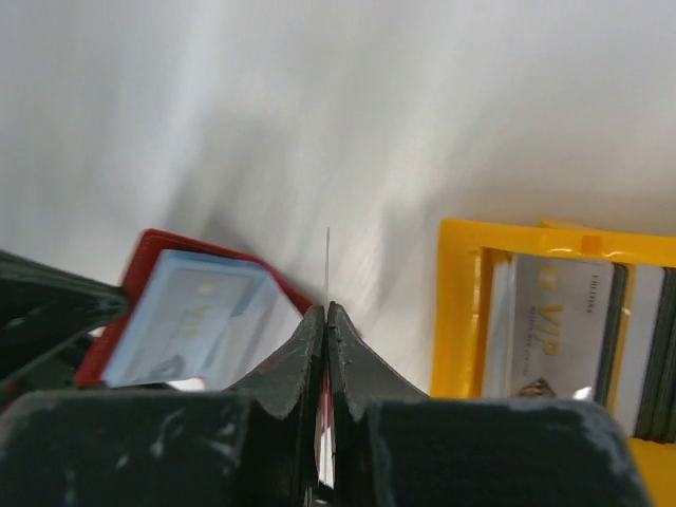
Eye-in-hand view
> between point (362,332) and point (549,299) which is further from camera
point (362,332)
> Find the distance between point (40,179) and point (129,23). No need to be exact. Spell it out.
thirteen centimetres
> Point (362,332) is how far from point (292,240)? No need to be exact. Spell it out.
seven centimetres
> Tell me the distance between the camera and point (292,240). No need to be exact. Spell it out.
twenty-six centimetres
> Depth reading at point (129,23)? No need to be exact. Spell it out.
twenty-six centimetres
